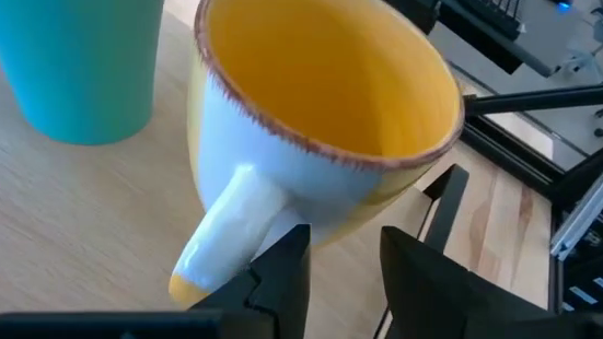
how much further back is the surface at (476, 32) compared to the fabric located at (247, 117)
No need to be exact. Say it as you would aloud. No fabric in view.
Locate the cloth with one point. Not in the image.
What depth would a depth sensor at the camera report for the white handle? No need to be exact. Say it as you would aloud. Four inches.
